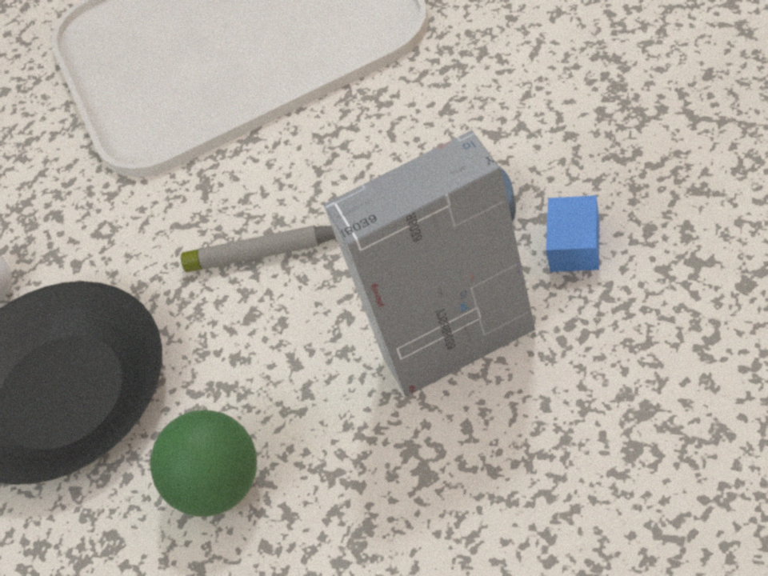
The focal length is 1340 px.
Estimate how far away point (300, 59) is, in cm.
108.1
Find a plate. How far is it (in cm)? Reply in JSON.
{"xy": [72, 377], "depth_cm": 94.0}
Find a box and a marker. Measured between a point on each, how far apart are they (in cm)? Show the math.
Box: pixel (435, 261), depth ~ 78.9 cm
Marker: pixel (255, 247), depth ~ 96.1 cm
Difference in the image plane ~ 12.3 cm
Depth difference = 96.1 - 78.9 = 17.2 cm
Distance = sqrt(difference in the image plane**2 + depth difference**2) = sqrt(12.3**2 + 17.2**2) = 21.1 cm
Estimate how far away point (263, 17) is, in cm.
112.0
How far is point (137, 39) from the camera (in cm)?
113.7
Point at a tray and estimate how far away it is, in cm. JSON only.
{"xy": [215, 67], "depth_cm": 109.6}
